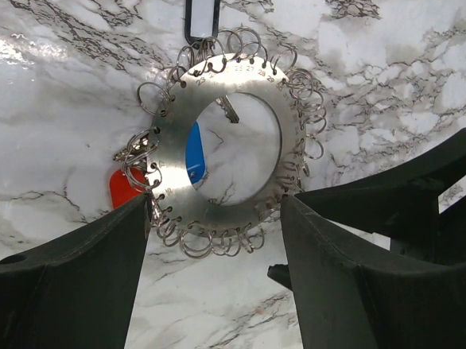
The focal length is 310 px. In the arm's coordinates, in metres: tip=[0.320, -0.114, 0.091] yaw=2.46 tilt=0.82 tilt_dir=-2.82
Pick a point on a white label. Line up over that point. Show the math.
White label: pixel (203, 8)
Where the gripper would land: (167, 171)
Error right in the image ≈ 0.029 m
Error up in the image ≈ 0.104 m
Image right, in the arm's axes = (cos(yaw), sin(yaw)) = (cos(2.46), sin(2.46)) = (-0.777, 0.630)
Image up, in the arm's axes = (-sin(yaw), cos(yaw)) = (-0.630, -0.777)
Move = error right × image right + error up × image up = 0.029 × (-0.777, 0.630) + 0.104 × (-0.630, -0.777) = (-0.088, -0.063) m
Goal = tip + move = (0.320, -0.114) + (-0.088, -0.063) = (0.232, -0.177) m
Length of the move = √((-0.088)² + (-0.063)²) = 0.108 m
Lined up before moving (within 0.02 m)? 0.108 ≥ 0.02, so no
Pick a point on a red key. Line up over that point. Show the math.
Red key: pixel (123, 189)
Where the gripper would land: (167, 171)
Error right in the image ≈ -0.027 m
Error up in the image ≈ -0.009 m
Image right, in the arm's axes = (cos(yaw), sin(yaw)) = (cos(2.46), sin(2.46)) = (-0.777, 0.630)
Image up, in the arm's axes = (-sin(yaw), cos(yaw)) = (-0.630, -0.777)
Move = error right × image right + error up × image up = -0.027 × (-0.777, 0.630) + (-0.009) × (-0.630, -0.777) = (0.027, -0.010) m
Goal = tip + move = (0.320, -0.114) + (0.027, -0.010) = (0.347, -0.124) m
Length of the move = √(0.027² + (-0.010)²) = 0.029 m
Lined up before moving (within 0.02 m)? 0.029 ≥ 0.02, so no
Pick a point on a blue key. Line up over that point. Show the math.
Blue key: pixel (196, 154)
Where the gripper would land: (167, 171)
Error right in the image ≈ 0.023 m
Error up in the image ≈ 0.008 m
Image right, in the arm's axes = (cos(yaw), sin(yaw)) = (cos(2.46), sin(2.46)) = (-0.777, 0.630)
Image up, in the arm's axes = (-sin(yaw), cos(yaw)) = (-0.630, -0.777)
Move = error right × image right + error up × image up = 0.023 × (-0.777, 0.630) + 0.008 × (-0.630, -0.777) = (-0.023, 0.008) m
Goal = tip + move = (0.320, -0.114) + (-0.023, 0.008) = (0.297, -0.106) m
Length of the move = √((-0.023)² + 0.008²) = 0.024 m
Lined up before moving (within 0.02 m)? 0.024 ≥ 0.02, so no
